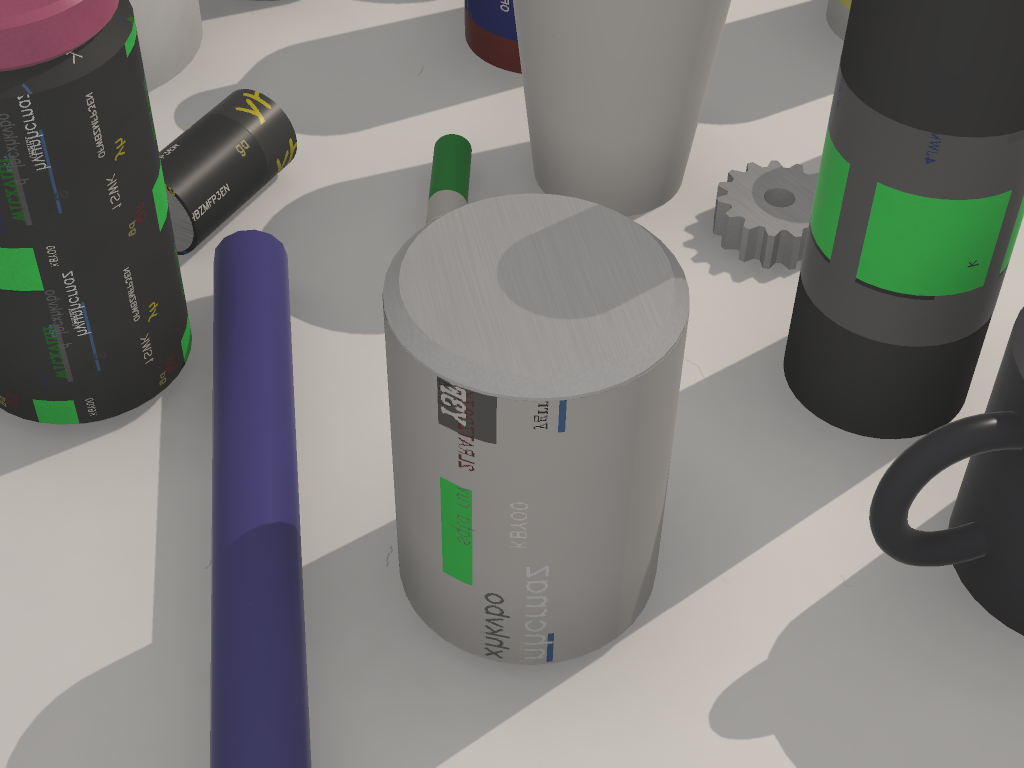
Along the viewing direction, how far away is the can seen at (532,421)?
34.6 centimeters
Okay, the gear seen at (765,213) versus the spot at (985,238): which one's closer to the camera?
the spot at (985,238)
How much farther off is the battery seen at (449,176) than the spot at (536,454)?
19.8 centimeters
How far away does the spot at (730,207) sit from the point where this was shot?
54.2 centimeters
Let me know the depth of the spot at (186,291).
52.6 centimeters
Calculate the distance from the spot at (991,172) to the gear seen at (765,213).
13.5 centimeters
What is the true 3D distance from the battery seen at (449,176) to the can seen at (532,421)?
22.4 centimeters
